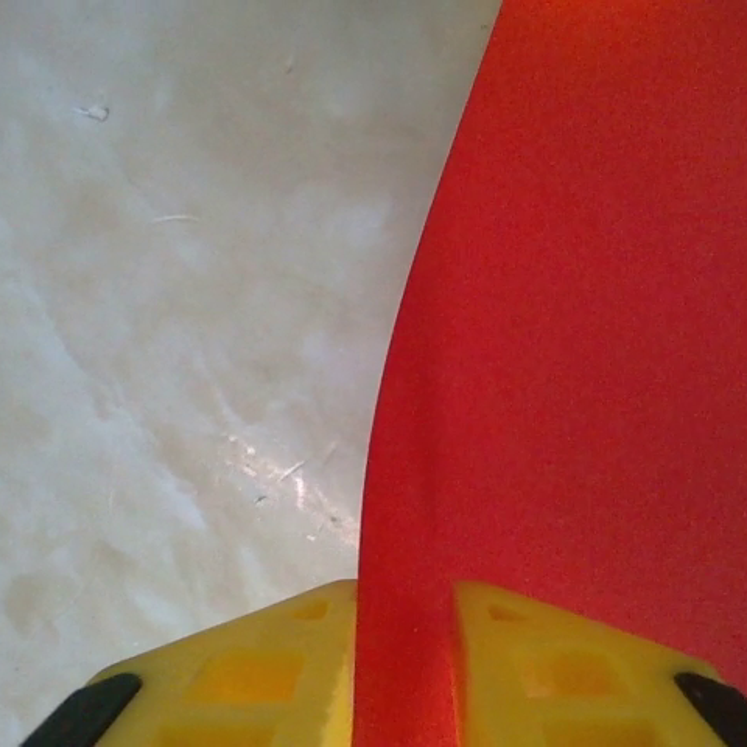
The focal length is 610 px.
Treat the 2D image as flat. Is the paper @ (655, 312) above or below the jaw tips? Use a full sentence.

In the 2D image, the paper @ (655, 312) is above the jaw tips.

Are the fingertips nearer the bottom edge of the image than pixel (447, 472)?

Yes.

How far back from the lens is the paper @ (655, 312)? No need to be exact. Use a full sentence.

From the viewpoint of this photo, the paper @ (655, 312) is 101 millimeters away.

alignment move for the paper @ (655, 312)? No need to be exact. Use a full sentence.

In the wrist camera view, aligning the jaws with the paper @ (655, 312) takes a move of 41 millimeters to the right and 39 millimeters up.

